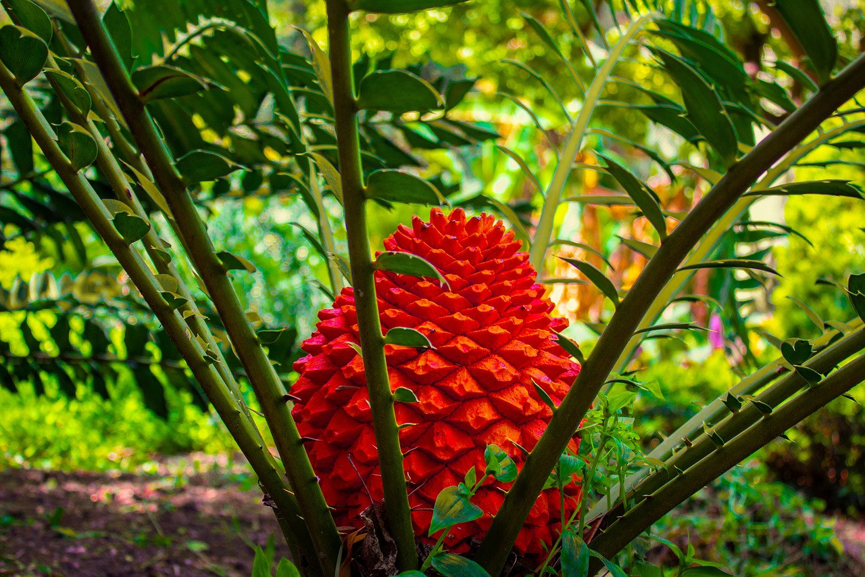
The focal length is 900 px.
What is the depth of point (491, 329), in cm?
96.3
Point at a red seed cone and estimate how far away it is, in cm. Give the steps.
Position in the image: (442, 378)
Opposite edges: (359, 526), (491, 216)
Span in the image = sqrt((491 - 359)**2 + (526 - 216)**2) = 337 px
Real span ~ 36.3 cm
Depth = focal length * real span / span in the image = 900 * 36.3 / 337 = 96.9 cm
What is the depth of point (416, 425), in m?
0.90
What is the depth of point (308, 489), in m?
0.88
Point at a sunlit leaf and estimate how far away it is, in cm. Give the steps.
Position in the image: (397, 93)
Opposite edges: (359, 89), (441, 97)
Span in the image = sqrt((441 - 359)**2 + (97 - 89)**2) = 82 px
Real span ~ 6.9 cm
Depth = focal length * real span / span in the image = 900 * 6.9 / 82 = 75.7 cm
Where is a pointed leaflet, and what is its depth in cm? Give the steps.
Position in the image: (703, 105)
Opposite edges: (657, 48), (735, 160)
Span in the image = sqrt((735 - 657)**2 + (160 - 48)**2) = 136 px
Real span ~ 12.4 cm
Depth = focal length * real span / span in the image = 900 * 12.4 / 136 = 82.1 cm
